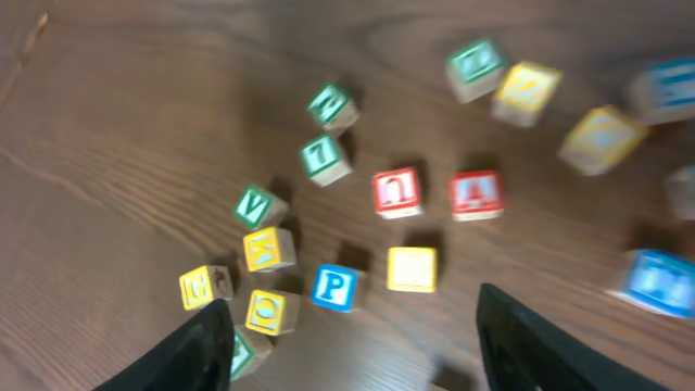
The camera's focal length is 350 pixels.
[request] Relative to the yellow cube at (411, 260), does the gripper go toward or away from it when sliding slightly left in the camera's view?
[reply] away from
[request] For a person standing where the camera is and facing the same way, which hand, right or left, is farther from the green-topped cube at (476, 65)?
[reply] left
[request] Reading the scene right to left like a line of text, which comes first, the yellow cube at (411, 260) or the yellow-topped end cube at (525, 92)?
[reply] the yellow-topped end cube
